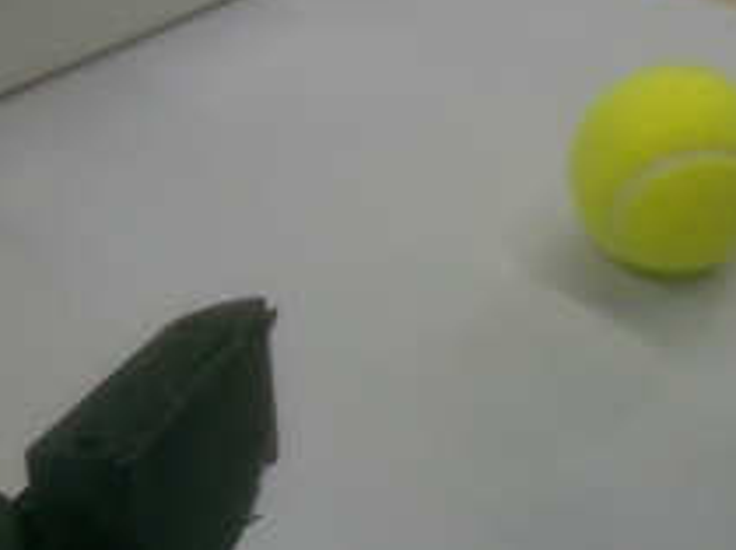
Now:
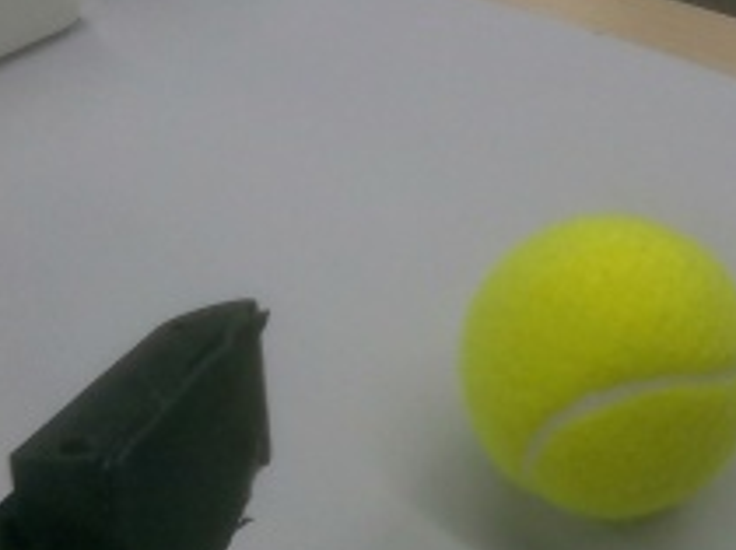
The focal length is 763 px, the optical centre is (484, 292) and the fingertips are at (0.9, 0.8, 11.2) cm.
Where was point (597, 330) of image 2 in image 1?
[664, 120]
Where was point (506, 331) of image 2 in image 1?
[604, 127]
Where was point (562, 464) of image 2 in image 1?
[639, 211]
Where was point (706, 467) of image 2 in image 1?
out of view
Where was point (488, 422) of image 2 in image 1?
[587, 195]
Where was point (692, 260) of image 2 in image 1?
[731, 85]
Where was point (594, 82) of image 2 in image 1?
[669, 22]
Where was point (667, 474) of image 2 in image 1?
[708, 220]
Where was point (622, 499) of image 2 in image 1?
[676, 238]
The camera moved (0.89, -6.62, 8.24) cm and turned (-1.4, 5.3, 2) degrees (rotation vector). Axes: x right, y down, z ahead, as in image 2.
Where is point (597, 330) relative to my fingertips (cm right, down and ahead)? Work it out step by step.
Match in image 1: (664, 120)
Lens distortion: small
Corrected for the turn = (664, 120) rotated by (1.4, -5.3, -2) degrees = (585, 98)
Shift in y = 98 - 330 = -232 px
Pixels from centre = 98 - 292 = -194 px
Depth = (focal length * move down - pixels from centre * move ahead) / shift = (763 * (-6.62) - (-194) * 8.24) / (-232) = (-5051.06 - (-1598.56)) / (-232) = -3452.5 / (-232) = 14.9 cm
Right of the camera = (x - centre x) * depth / focal length = (597 - 484) * 14.9 / 763 = 2.2 cm
Down from the camera = (y - centre y) * depth / focal length = (330 - 292) * 14.9 / 763 = 0.7 cm
From the fingertips = (right, down, depth) - fingertips = (2.2, 0.7, 14.9) - (0.9, 0.8, 11.2) = (1.3, -0.1, 3.7) cm
Would the fingertips close on that exact spot? no
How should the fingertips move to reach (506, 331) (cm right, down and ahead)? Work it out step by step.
Match in image 1: (604, 127)
Lens distortion: small
Corrected for the turn = (604, 127) rotated by (1.4, -5.3, -2) degrees = (527, 106)
Shift in y = 106 - 331 = -225 px
Pixels from centre = 106 - 292 = -186 px
Depth = (focal length * move down - pixels from centre * move ahead) / shift = (763 * (-6.62) - (-186) * 8.24) / (-225) = (-5051.06 - (-1532.64)) / (-225) = -3518.42 / (-225) = 15.6 cm
Right of the camera = (x - centre x) * depth / focal length = (506 - 484) * 15.6 / 763 = 0.4 cm
Down from the camera = (y - centre y) * depth / focal length = (331 - 292) * 15.6 / 763 = 0.8 cm
From the fingertips = (right, down, depth) - fingertips = (0.4, 0.8, 15.6) - (0.9, 0.8, 11.2) = (-0.5, 0.0, 4.4) cm
Would the fingertips close on that exact spot? no
